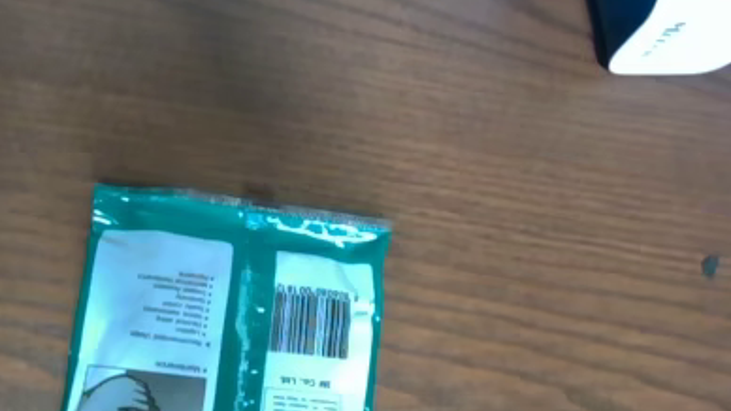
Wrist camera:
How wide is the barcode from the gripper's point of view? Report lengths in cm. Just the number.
3.5
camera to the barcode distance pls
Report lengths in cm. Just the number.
27.7
